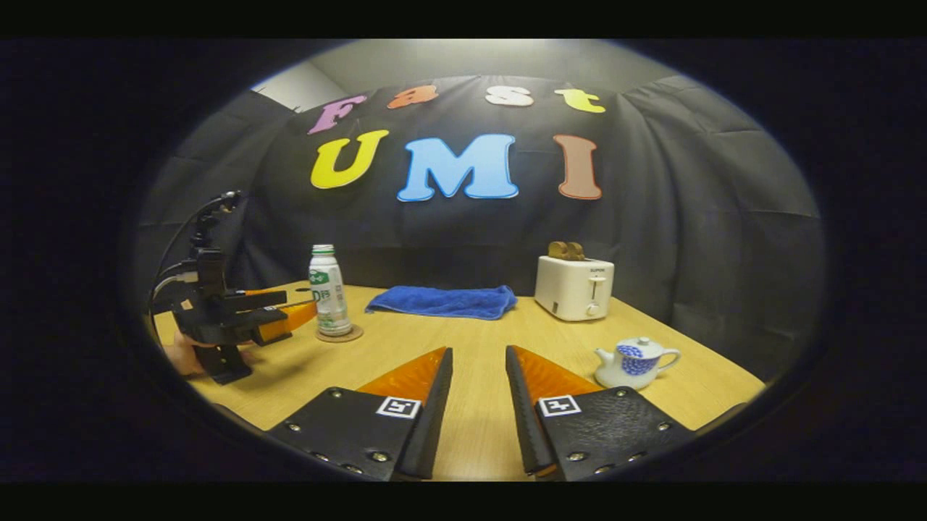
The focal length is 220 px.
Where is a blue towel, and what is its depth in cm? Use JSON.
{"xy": [484, 305], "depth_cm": 48.1}
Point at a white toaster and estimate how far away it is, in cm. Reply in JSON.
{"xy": [574, 281], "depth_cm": 38.7}
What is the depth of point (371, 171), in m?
0.64
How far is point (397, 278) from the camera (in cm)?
68.0
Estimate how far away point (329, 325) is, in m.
0.28
